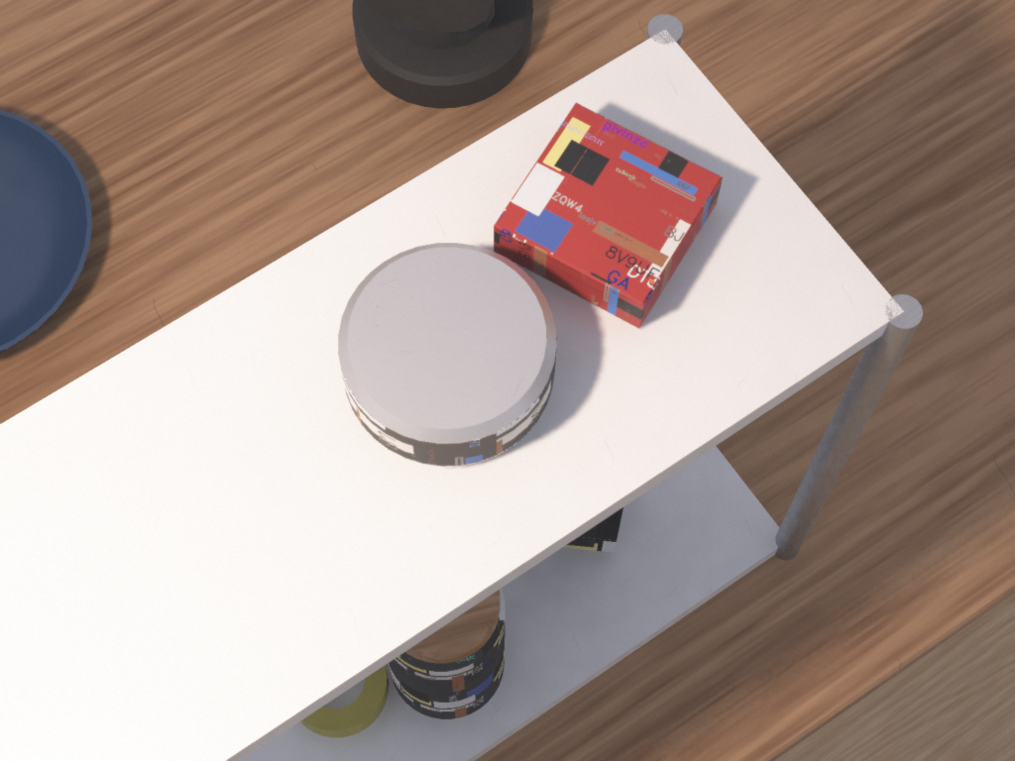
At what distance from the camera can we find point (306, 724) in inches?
38.42

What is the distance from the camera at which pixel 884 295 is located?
74.3 cm

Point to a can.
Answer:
[447,354]

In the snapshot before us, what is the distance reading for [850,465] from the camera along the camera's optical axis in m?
1.063

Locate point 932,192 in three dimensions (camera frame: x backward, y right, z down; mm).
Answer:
(-1133, 267, -118)

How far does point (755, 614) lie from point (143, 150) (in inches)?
18.84

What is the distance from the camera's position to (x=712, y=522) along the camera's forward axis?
1034 millimetres

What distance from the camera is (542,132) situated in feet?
2.532

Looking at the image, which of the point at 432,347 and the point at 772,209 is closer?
the point at 432,347

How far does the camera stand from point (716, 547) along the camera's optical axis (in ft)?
3.374

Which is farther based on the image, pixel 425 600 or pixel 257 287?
pixel 257 287

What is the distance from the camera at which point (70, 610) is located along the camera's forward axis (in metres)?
0.690

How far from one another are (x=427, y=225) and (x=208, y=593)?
0.178 metres

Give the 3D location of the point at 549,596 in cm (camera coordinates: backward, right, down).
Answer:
(-101.7, 2.4, 12.2)

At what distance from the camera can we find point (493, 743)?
987 millimetres

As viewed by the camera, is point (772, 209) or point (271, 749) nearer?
point (772, 209)

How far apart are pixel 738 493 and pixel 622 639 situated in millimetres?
110

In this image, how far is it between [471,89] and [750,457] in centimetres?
29.1
